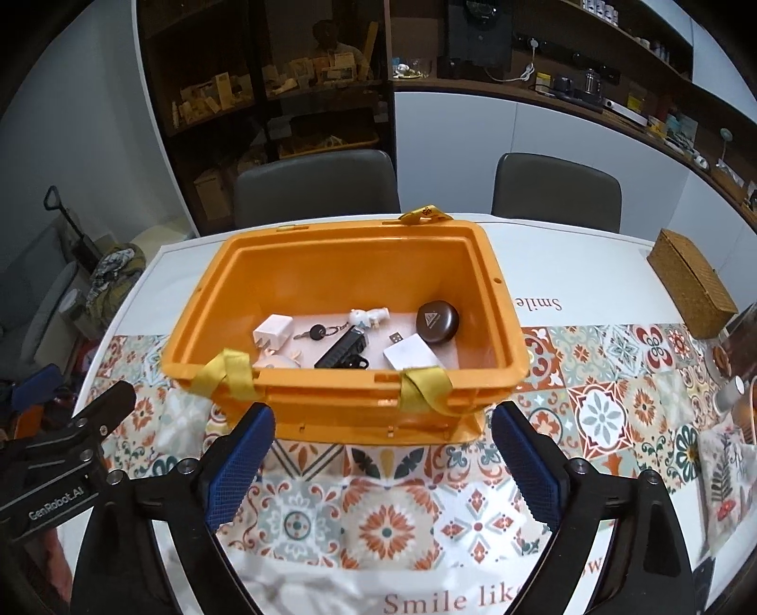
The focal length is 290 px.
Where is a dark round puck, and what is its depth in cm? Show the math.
Pixel: (437, 321)
Edges: (435, 300), (440, 343)
Apparent size = sqrt((440 - 435)**2 + (343 - 300)**2) = 43 px
Physical size ~ 5.3 cm
Depth = focal length * physical size / apparent size = 290 * 5.3 / 43 = 35.7 cm
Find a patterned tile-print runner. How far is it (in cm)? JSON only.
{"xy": [611, 393], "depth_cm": 30.6}
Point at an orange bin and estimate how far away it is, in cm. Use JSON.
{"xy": [332, 267], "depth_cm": 33.4}
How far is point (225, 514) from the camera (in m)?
0.07
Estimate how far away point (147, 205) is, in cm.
116.4
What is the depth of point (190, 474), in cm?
6.7
